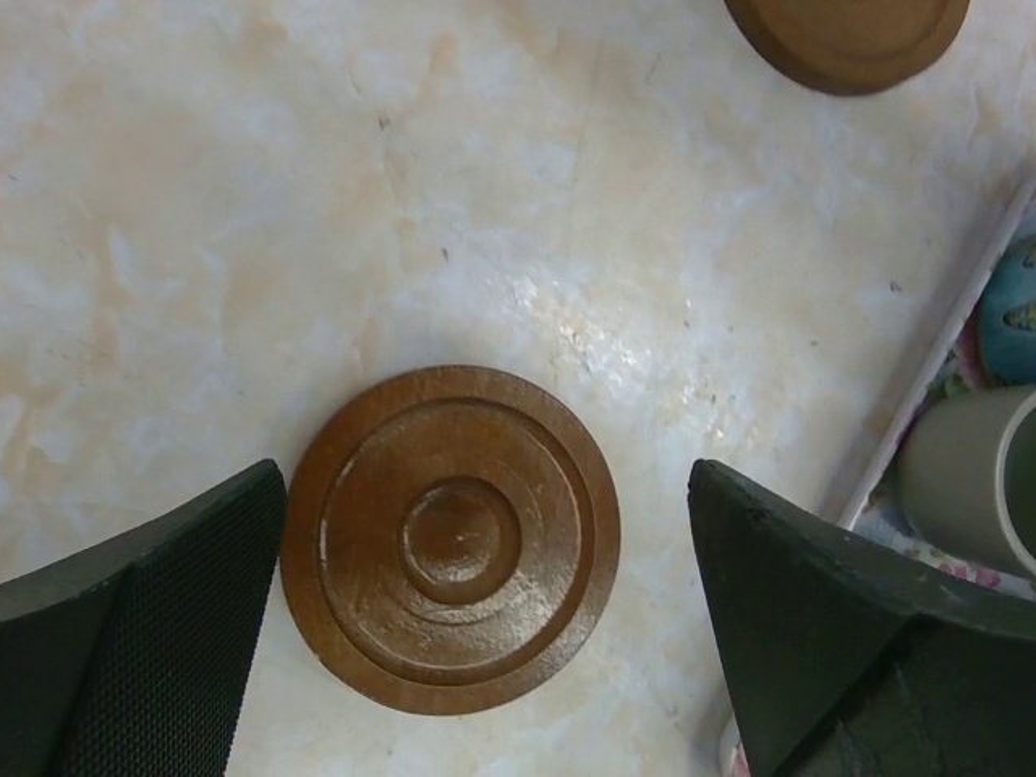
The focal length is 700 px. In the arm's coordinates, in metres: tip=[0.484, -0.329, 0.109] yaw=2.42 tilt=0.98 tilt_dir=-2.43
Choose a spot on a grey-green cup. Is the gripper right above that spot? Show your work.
Grey-green cup: at (1030, 473)
Spot straight below the gripper: (440, 471)
Offset right in the picture ~ 0.218 m
Offset up in the picture ~ -0.003 m
Picture right, in the arm's axes = (cos(yaw), sin(yaw)) = (cos(2.42), sin(2.42)) = (-0.751, 0.661)
Picture up, in the arm's axes = (-sin(yaw), cos(yaw)) = (-0.661, -0.751)
Move = offset right * picture right + offset up * picture up = 0.218 * (-0.751, 0.661) + (-0.003) * (-0.661, -0.751) = (-0.162, 0.146) m
Goal = tip + move = (0.484, -0.329) + (-0.162, 0.146) = (0.322, -0.183) m
Distance to move = sqrt((-0.162)**2 + 0.146**2) = 0.218 m
Lined up (within 0.02 m)? 0.218 >= 0.02, so no
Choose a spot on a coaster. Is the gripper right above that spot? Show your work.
Coaster: at (452, 533)
Spot straight below the gripper: (440, 471)
Offset right in the picture ~ 0.004 m
Offset up in the picture ~ -0.020 m
Picture right, in the arm's axes = (cos(yaw), sin(yaw)) = (cos(2.42), sin(2.42)) = (-0.751, 0.661)
Picture up, in the arm's axes = (-sin(yaw), cos(yaw)) = (-0.661, -0.751)
Move = offset right * picture right + offset up * picture up = 0.004 * (-0.751, 0.661) + (-0.020) * (-0.661, -0.751) = (0.010, 0.018) m
Goal = tip + move = (0.484, -0.329) + (0.010, 0.018) = (0.494, -0.311) m
Distance to move = sqrt(0.010**2 + 0.018**2) = 0.021 m
Lined up (within 0.02 m)? 0.021 >= 0.02, so no
